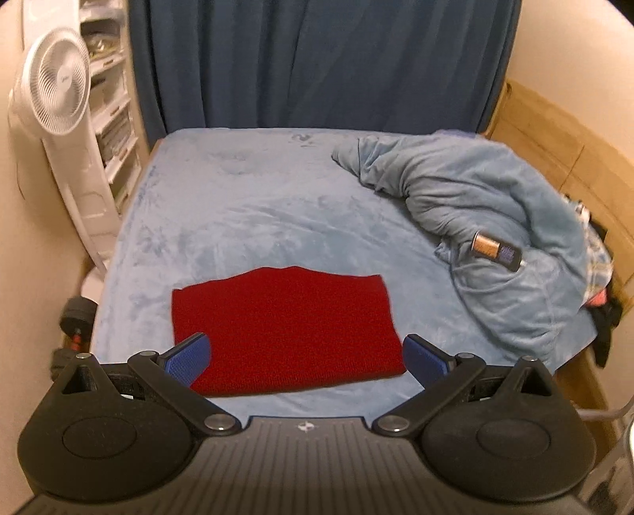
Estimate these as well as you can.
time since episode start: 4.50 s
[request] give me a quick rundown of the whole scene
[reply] The gripper is facing a bed with a light blue sheet, with a folded red cloth near the front and a bunched-up grey-blue blanket on the right with a phone on it. A dark blue curtain hangs behind the bed. On the left there's a white fan, a shelf unit and a dumbbell.
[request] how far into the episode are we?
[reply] We're 4.50 s into the episode.
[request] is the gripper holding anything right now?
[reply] No, the jaws are open and nothing is held between them.
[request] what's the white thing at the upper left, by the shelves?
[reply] It's a white fan with a round grille.
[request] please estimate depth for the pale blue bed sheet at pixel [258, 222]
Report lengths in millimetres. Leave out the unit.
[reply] 928
